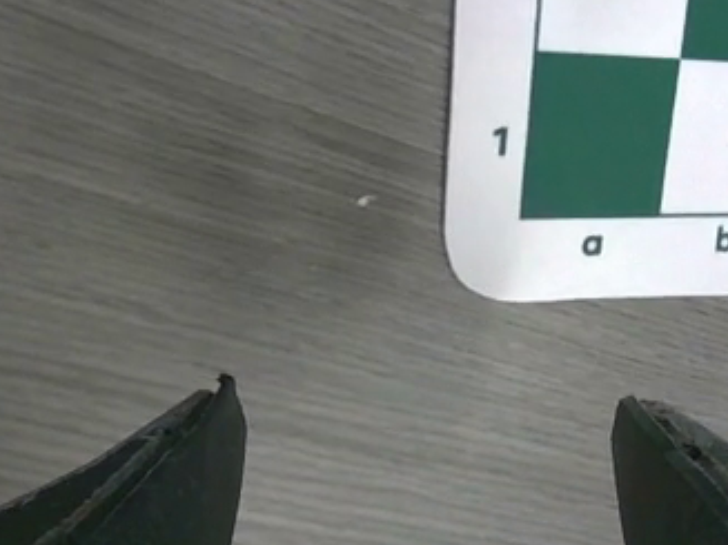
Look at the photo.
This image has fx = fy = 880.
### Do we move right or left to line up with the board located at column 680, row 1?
Right

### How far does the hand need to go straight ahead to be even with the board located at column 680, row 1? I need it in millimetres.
99 millimeters

